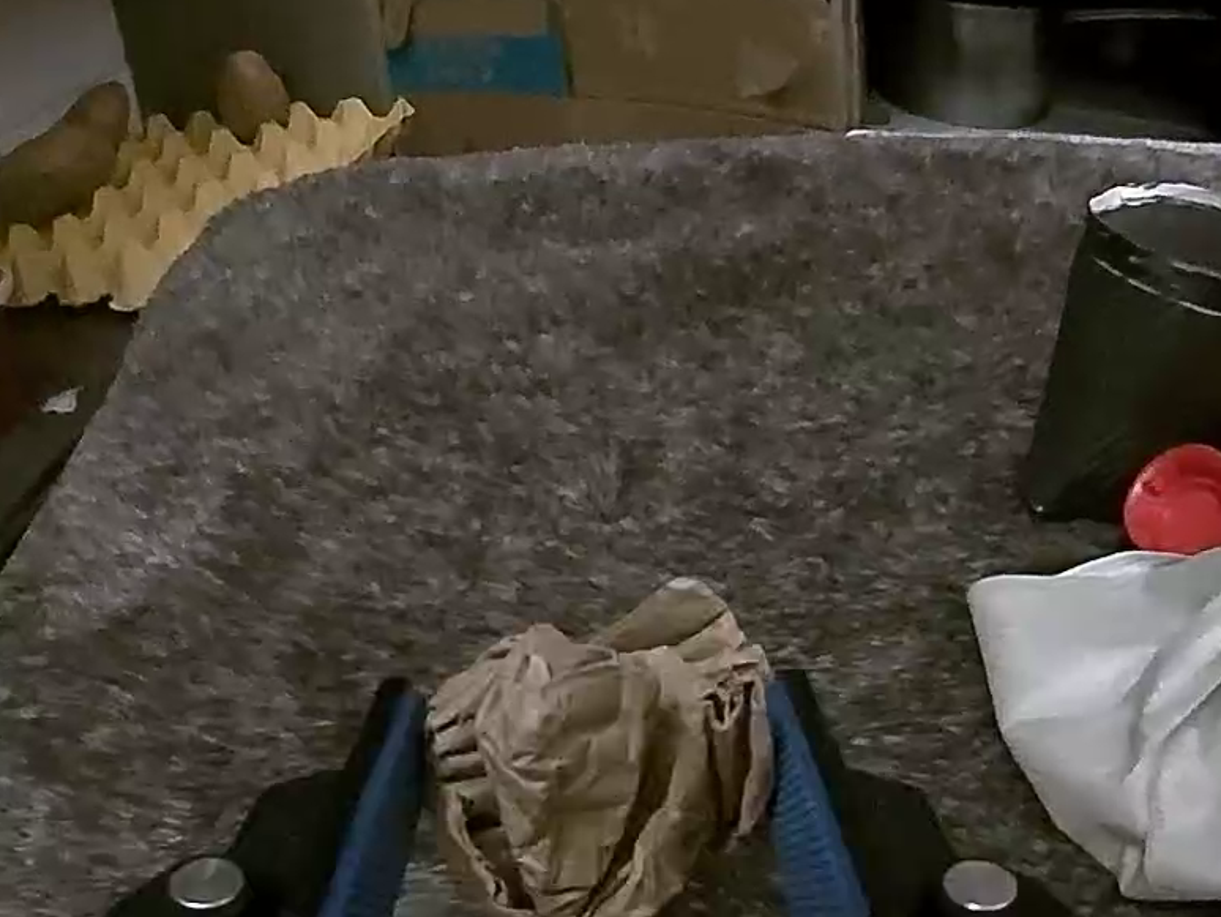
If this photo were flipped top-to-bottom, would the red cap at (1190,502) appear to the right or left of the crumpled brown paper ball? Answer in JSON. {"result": "right"}
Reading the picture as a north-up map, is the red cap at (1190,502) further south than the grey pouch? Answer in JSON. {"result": "no"}
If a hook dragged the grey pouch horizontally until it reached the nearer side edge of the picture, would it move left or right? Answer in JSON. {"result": "right"}
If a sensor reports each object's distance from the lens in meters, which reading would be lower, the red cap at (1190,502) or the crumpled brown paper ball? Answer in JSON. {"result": "the crumpled brown paper ball"}
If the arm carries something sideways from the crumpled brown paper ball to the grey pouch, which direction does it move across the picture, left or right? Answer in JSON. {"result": "right"}
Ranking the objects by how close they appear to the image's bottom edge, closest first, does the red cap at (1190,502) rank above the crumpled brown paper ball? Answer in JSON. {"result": "no"}
